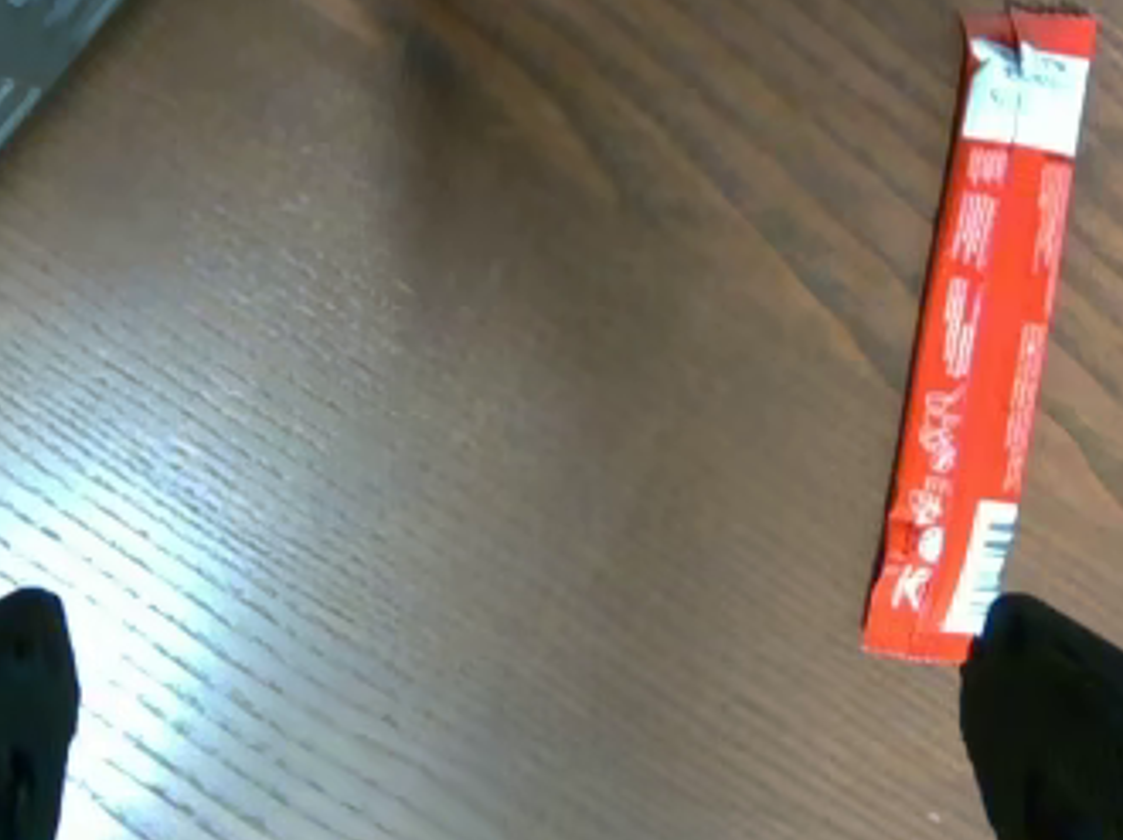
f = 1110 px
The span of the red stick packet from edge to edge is 29mm.
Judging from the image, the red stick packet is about 158mm long.
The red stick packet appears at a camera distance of 263mm.
